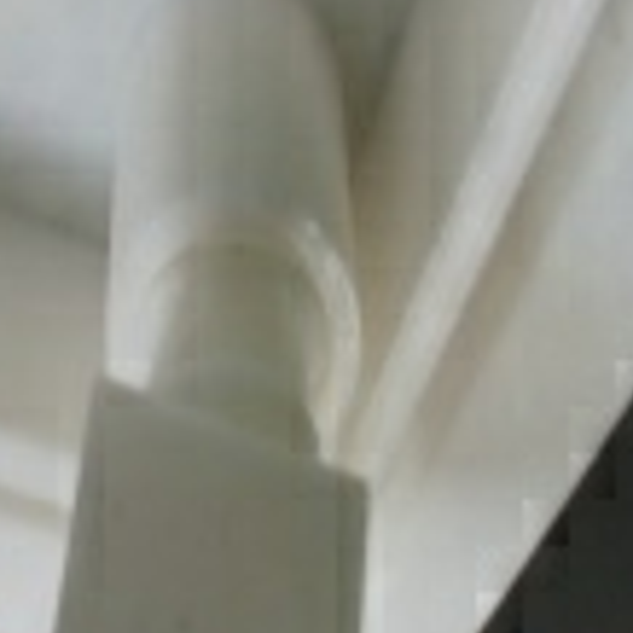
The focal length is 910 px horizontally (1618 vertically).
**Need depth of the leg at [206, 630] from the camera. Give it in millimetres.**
87 millimetres, roughly.

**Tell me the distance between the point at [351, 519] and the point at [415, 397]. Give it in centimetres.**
3.1 centimetres

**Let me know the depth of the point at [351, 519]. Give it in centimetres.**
It's 9.4 centimetres away.

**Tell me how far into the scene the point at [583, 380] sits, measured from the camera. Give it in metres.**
0.123 metres, roughly.

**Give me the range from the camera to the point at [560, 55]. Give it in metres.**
The camera is 0.102 metres from the point at [560, 55].

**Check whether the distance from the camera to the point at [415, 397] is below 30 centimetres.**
Yep.

